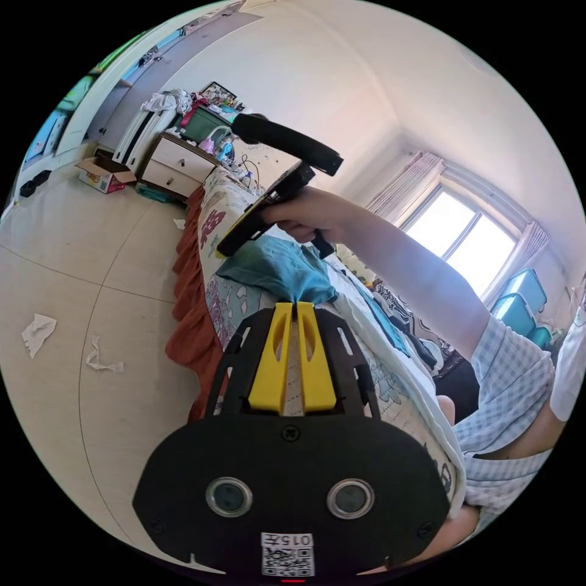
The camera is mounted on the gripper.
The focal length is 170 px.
The surface at [423, 223] has a depth from the camera of 1.89 m.
Judging by eye, the surface at [152, 360] is 0.41 m from the camera.
In this image, the depth of the surface at [275, 153] is roughly 1.50 m.
The depth of the surface at [191, 315] is 0.39 m.
Ranking the surface at [365, 195] and the surface at [334, 372] by depth, the farther comes out as the surface at [365, 195].
The camera sees the surface at [271, 151] at a depth of 1.46 m.
The direct distance between the surface at [334, 372] and the surface at [365, 195] works out to 2.79 m.
